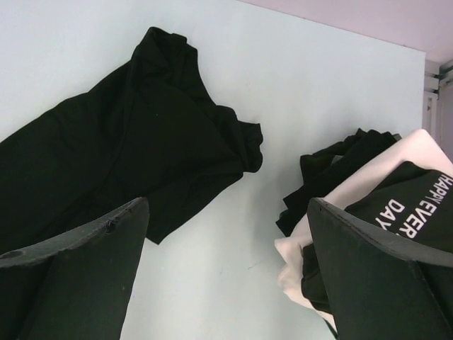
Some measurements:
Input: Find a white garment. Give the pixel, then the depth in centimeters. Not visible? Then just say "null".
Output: 368,184, 29 centimeters
